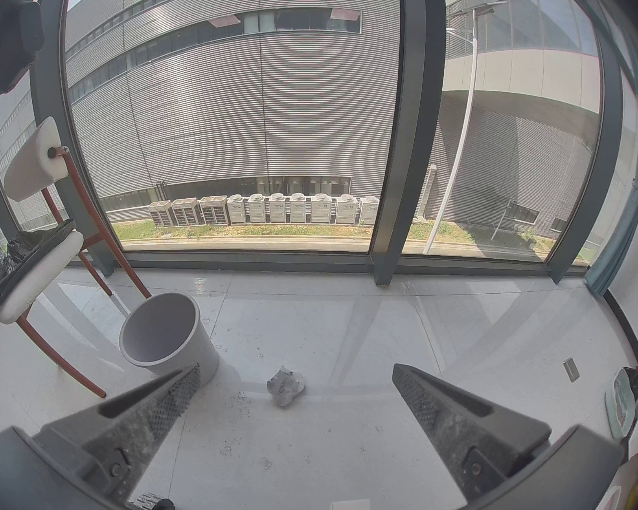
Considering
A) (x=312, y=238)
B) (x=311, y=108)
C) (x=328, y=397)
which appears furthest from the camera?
(x=312, y=238)

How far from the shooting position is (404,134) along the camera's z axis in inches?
23.52

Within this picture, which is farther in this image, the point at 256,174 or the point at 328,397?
the point at 256,174

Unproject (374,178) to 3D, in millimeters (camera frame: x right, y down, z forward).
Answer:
(223, -304, 780)

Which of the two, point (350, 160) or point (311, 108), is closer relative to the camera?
point (311, 108)

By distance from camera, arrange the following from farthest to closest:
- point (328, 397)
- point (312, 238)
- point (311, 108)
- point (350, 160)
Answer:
point (312, 238) → point (350, 160) → point (311, 108) → point (328, 397)

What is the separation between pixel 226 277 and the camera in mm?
873

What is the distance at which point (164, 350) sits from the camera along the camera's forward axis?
481 mm

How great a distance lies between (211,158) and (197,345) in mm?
670

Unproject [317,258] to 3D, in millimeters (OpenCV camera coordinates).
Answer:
(-5, 14, 930)

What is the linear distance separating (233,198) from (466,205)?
3.482 feet

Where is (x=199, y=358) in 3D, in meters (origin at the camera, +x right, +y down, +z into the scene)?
(-0.302, 0.261, 0.425)

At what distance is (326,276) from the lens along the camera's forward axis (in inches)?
36.09

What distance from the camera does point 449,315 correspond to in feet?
2.540

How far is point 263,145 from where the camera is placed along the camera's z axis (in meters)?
0.684

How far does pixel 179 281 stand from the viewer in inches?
32.47

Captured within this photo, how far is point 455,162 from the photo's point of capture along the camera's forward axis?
0.740 m

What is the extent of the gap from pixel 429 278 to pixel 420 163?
1.942 ft

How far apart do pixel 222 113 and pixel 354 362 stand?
3.170 ft

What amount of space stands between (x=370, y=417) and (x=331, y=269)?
608mm

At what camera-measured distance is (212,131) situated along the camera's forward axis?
0.630m

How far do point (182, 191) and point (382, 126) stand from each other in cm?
84.0

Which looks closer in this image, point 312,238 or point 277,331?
point 277,331
